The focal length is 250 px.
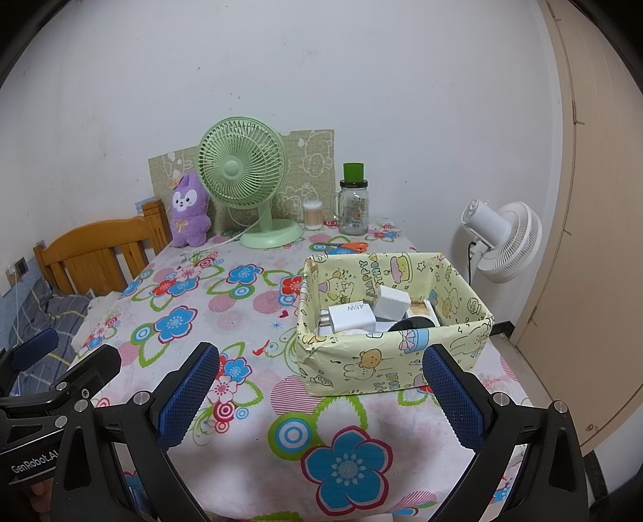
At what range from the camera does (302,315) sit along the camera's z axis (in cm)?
22.8

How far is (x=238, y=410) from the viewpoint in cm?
23.8

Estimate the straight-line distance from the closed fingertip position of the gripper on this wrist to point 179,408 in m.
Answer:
0.080

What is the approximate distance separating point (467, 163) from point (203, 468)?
0.994 meters

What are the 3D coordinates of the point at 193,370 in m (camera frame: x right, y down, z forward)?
(-0.049, 0.037, 0.082)

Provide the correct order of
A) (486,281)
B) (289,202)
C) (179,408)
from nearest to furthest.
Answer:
(179,408)
(289,202)
(486,281)

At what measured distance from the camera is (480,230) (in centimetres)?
63.0

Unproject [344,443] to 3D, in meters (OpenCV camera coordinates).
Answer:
(0.025, 0.167, 0.202)

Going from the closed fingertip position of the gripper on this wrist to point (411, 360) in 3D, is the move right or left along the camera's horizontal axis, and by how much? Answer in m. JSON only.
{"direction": "right", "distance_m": 0.084}

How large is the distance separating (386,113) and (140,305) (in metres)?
0.806

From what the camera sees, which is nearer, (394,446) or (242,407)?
(394,446)

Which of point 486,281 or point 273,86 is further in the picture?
point 486,281

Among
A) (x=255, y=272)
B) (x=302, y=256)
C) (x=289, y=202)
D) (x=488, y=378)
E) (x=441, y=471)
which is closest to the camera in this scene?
(x=441, y=471)

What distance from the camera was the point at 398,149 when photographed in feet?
2.165

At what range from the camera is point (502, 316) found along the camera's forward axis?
1098 mm

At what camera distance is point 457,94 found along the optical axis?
1.826ft

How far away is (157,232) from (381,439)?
0.822 meters

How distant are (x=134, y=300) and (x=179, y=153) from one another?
1.536 ft

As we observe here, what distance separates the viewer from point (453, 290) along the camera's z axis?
27.8cm

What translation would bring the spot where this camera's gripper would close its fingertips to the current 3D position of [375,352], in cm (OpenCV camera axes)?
(4.6, 2.9, 6.9)

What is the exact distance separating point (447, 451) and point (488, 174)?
89.9 cm

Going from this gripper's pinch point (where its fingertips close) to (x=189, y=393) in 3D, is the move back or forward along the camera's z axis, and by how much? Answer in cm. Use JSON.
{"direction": "back", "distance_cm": 5.3}

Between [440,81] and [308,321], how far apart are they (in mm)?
828

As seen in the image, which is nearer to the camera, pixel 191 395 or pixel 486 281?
pixel 191 395

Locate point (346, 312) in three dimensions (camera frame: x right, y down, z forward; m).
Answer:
(0.035, 0.050, 0.325)

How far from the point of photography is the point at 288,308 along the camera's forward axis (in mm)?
395

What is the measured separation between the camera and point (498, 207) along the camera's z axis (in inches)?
29.97
